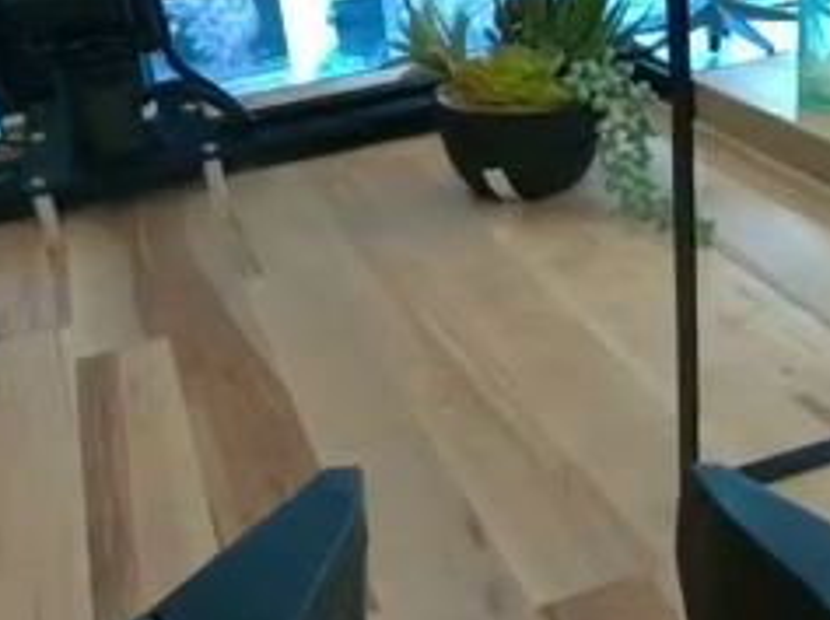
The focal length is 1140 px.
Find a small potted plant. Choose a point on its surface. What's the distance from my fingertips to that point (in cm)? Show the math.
Where the fingertips would meet: at (543, 511), depth ≈ 10.9 cm
Small potted plant: at (544, 99), depth ≈ 61.7 cm
Ahead = object depth - fingertip depth = 61.7 - 10.9 = 50.8 cm
Right of the fingertips ≈ 5.0 cm
Down from the fingertips ≈ -13.7 cm
Total distance = √(ahead² + right² + down²) = √(50.8² + 5.0² + (-13.7)²) = 52.9 cm
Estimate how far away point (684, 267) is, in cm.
35.2
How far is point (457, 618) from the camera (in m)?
0.354
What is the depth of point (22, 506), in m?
0.434
